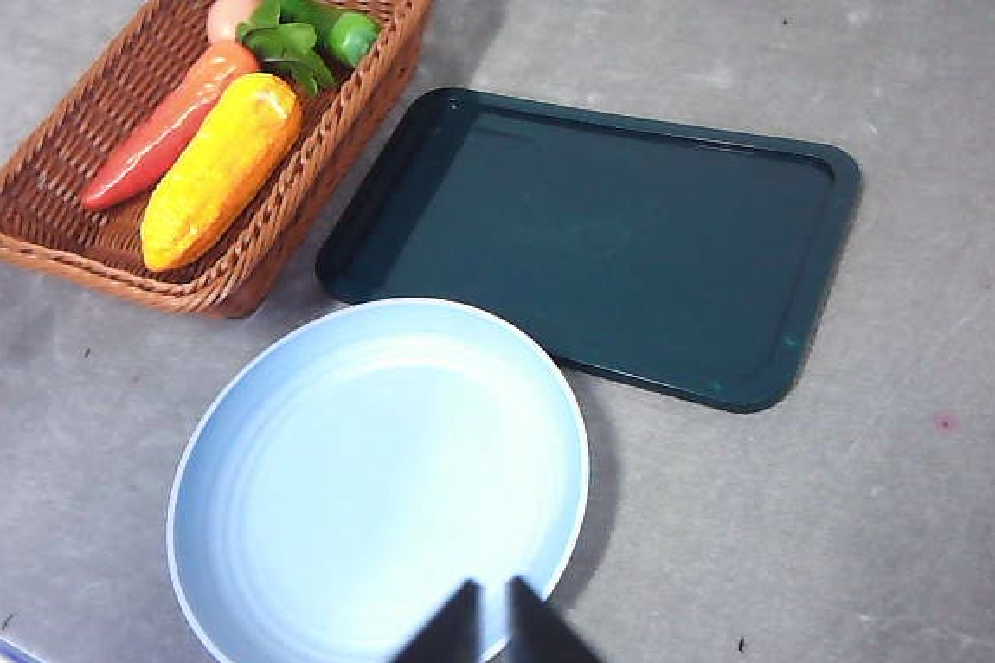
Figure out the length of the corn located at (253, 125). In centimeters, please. 13.4
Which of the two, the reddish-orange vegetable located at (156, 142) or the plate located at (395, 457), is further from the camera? reddish-orange vegetable
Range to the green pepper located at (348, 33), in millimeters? 444
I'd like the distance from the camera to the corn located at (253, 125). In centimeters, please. 44.0
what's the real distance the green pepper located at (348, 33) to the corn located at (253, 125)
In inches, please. 3.0
